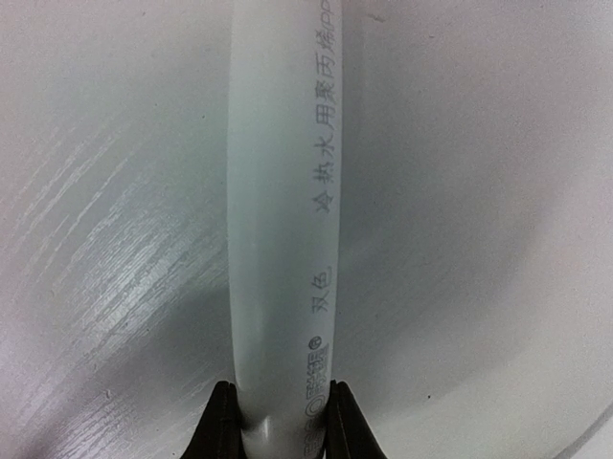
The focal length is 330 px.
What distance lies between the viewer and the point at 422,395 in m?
0.107

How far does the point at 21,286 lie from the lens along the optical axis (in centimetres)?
8.3

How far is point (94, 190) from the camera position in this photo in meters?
0.081

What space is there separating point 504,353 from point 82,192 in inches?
6.29

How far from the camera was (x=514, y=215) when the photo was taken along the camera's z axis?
98 mm

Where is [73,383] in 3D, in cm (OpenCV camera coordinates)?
(-8.2, 5.6, 9.1)

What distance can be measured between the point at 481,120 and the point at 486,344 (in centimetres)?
8.1

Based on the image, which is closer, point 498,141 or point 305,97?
point 305,97

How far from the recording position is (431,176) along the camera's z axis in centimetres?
9.2

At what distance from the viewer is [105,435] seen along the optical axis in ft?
0.316

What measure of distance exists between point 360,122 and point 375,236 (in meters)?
0.032

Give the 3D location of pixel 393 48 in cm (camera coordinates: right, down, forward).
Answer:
(2.7, -5.3, 8.4)

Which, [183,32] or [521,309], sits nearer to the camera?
[183,32]

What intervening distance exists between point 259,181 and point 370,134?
3.6cm

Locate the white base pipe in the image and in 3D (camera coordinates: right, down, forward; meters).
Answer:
(278, 191), at (-0.005, -0.008, 0.071)

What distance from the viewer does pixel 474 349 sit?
10.6cm

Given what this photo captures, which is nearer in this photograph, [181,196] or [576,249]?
[181,196]

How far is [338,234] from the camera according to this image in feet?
0.271
